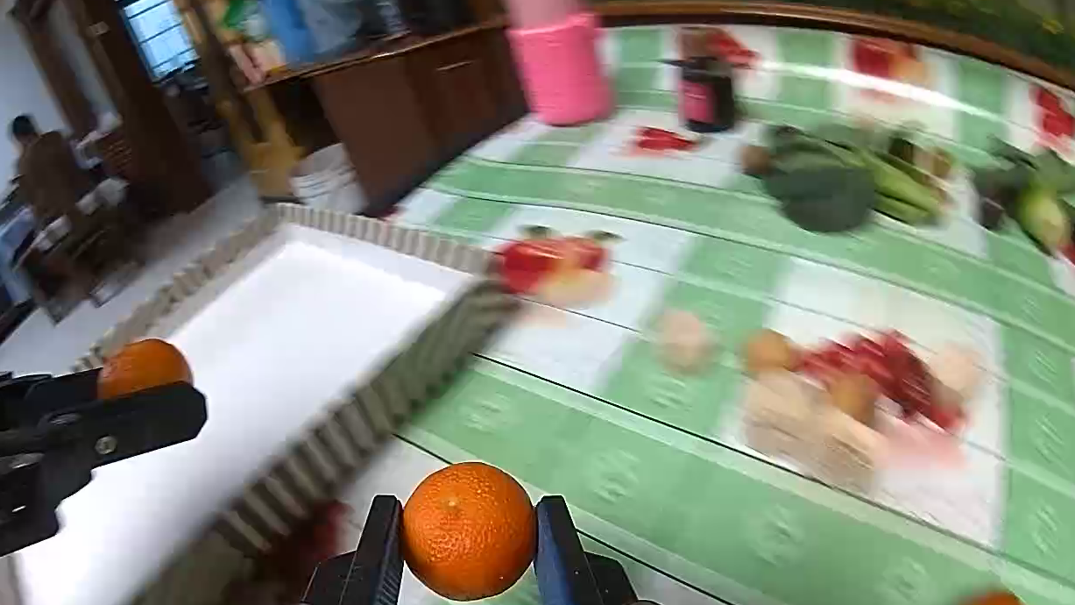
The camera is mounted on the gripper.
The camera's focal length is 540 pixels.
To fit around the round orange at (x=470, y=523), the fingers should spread 2.8 cm.
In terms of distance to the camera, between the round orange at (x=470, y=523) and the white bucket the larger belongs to the white bucket.
